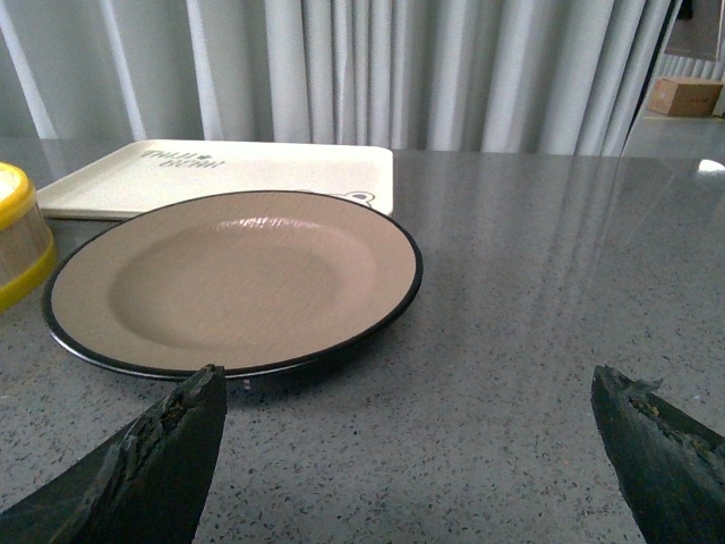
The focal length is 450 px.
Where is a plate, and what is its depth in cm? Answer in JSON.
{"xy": [257, 282], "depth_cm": 32.1}
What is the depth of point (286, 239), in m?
0.359
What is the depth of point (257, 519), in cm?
18.8
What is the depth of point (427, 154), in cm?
68.9
